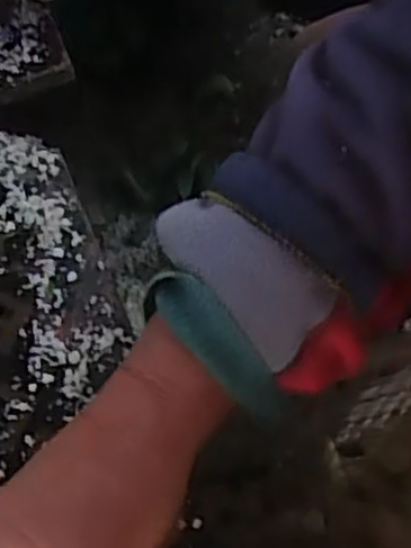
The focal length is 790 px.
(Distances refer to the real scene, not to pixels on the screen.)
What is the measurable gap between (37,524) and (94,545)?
20mm

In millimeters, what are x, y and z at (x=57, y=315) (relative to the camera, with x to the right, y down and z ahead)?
(-84, 24, 445)

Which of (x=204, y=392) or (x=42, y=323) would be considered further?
(x=42, y=323)

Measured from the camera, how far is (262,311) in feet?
0.927

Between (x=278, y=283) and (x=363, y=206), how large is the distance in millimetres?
45

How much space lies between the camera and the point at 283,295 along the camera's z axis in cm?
28.0

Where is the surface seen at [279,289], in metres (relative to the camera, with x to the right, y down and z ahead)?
(0.026, 0.006, 0.280)

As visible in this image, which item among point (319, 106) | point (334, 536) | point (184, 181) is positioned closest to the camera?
point (319, 106)

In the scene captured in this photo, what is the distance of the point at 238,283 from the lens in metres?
0.280

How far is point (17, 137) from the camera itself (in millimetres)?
500

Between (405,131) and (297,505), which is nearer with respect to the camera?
(405,131)

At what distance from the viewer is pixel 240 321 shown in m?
0.284

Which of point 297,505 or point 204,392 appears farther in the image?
point 297,505

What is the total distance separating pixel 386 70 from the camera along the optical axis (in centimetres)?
29.7

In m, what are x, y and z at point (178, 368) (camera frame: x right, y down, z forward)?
(-0.010, 0.034, 0.283)

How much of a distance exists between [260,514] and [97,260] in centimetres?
34.0

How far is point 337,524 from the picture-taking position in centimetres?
68.9

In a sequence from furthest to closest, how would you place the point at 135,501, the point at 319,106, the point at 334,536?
the point at 334,536 → the point at 319,106 → the point at 135,501

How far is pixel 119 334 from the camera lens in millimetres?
442

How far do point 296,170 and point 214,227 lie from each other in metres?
0.036

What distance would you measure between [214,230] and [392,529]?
49.4 centimetres

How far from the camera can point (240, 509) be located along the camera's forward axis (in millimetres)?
699

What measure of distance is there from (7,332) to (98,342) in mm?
52
